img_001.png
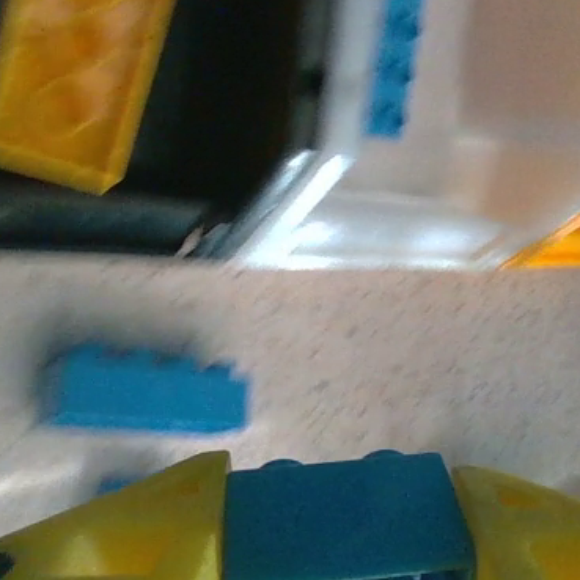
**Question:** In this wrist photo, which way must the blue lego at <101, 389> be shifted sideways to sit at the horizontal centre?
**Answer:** right

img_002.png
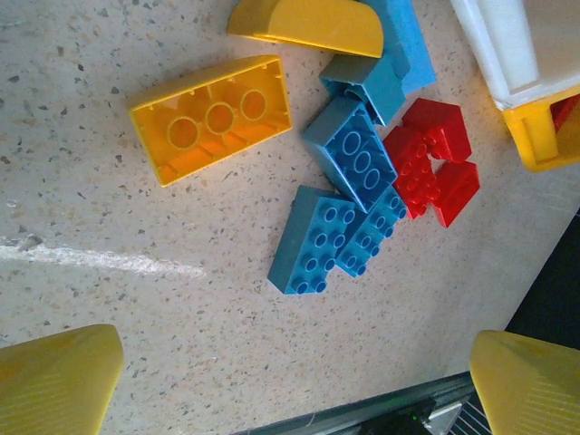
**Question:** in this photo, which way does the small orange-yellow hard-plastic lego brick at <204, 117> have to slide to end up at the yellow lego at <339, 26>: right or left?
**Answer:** right

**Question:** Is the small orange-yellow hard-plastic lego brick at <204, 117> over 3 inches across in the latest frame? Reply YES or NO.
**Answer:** NO

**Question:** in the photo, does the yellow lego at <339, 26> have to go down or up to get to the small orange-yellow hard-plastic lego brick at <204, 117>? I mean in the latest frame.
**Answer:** down

